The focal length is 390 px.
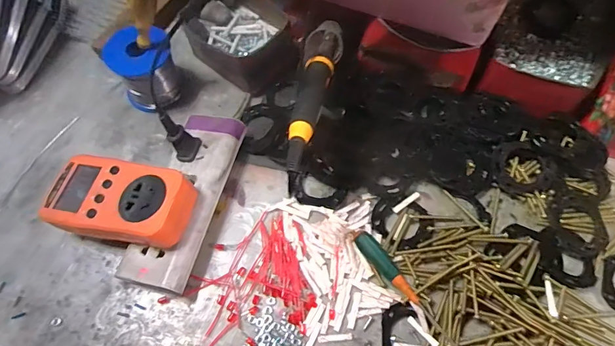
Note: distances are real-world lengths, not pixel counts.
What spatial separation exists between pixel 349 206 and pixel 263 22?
0.786ft

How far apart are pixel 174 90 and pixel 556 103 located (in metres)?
0.395

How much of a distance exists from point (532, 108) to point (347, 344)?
0.291 meters

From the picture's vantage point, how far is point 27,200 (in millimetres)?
378

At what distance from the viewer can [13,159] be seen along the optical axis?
1.286 ft

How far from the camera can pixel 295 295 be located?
0.342 m

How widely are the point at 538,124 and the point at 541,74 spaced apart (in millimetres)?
52

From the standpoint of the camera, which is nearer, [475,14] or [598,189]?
[475,14]

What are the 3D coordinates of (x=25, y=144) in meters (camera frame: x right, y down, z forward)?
(-0.287, -0.029, 0.400)

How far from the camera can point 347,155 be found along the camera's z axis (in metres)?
0.398

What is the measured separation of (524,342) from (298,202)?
0.735 feet

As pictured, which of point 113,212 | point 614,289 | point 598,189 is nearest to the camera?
point 113,212

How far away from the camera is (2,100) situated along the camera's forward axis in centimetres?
42.6

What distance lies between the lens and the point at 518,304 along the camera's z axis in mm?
326

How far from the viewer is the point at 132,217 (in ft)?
1.017

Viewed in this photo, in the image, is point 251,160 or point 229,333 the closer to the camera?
point 229,333

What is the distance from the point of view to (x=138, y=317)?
0.337m

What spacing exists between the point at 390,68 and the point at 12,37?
1.316 ft

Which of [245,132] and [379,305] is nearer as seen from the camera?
[379,305]

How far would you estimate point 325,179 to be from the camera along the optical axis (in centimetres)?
40.0

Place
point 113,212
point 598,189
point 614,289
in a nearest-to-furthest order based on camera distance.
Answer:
1. point 113,212
2. point 614,289
3. point 598,189

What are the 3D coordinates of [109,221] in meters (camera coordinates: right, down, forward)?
(-0.157, 0.039, 0.312)

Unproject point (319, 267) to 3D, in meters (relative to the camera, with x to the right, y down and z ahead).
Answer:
(0.011, 0.085, 0.354)
